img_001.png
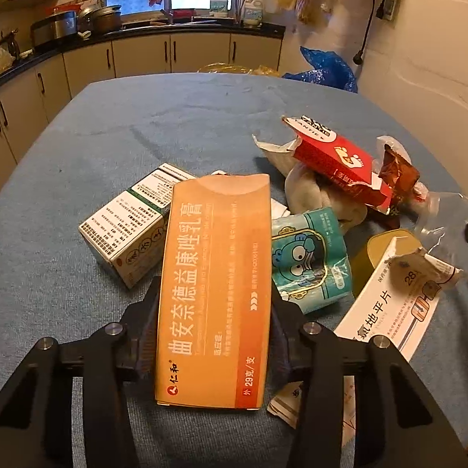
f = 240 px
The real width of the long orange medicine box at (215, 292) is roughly 5 cm.
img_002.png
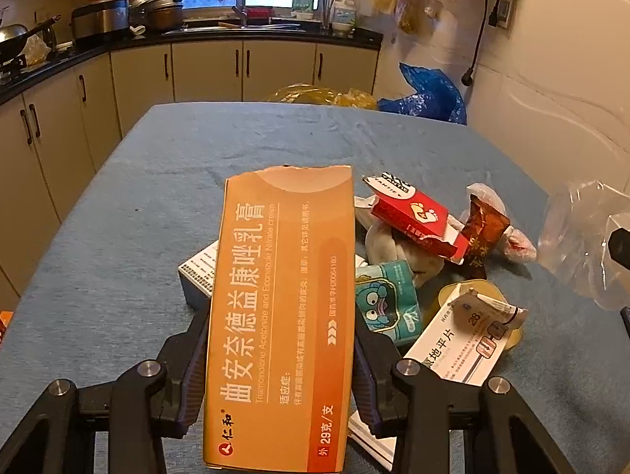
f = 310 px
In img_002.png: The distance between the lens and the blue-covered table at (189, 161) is 38 cm.
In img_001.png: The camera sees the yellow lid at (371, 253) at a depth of 13 cm.
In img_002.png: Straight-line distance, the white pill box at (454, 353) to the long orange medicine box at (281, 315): 12 cm.
